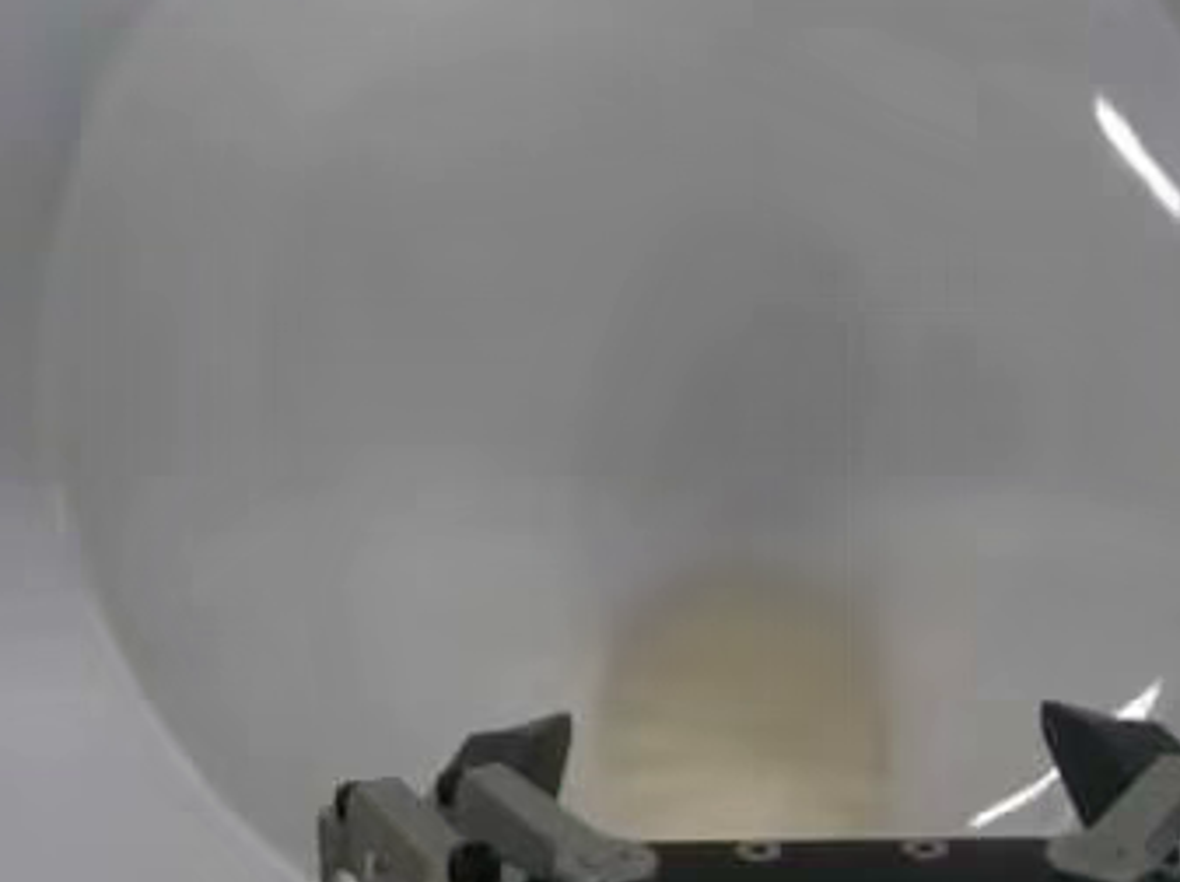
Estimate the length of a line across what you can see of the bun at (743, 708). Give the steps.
Real size ~ 8.6 cm
Opposite edges: (586, 708), (887, 708)
Apparent size = 887 - 586 = 301 px
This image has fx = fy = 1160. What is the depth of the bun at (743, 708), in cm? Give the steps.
Depth = focal length * real size / apparent size = 1160 * 8.6 / 301 = 33.1 cm
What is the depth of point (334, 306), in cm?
28.2
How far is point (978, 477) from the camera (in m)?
0.329
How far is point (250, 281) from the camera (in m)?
0.276
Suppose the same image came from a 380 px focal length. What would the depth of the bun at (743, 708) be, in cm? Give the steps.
Depth = focal length * real size / apparent size = 380 * 8.6 / 301 = 10.9 cm
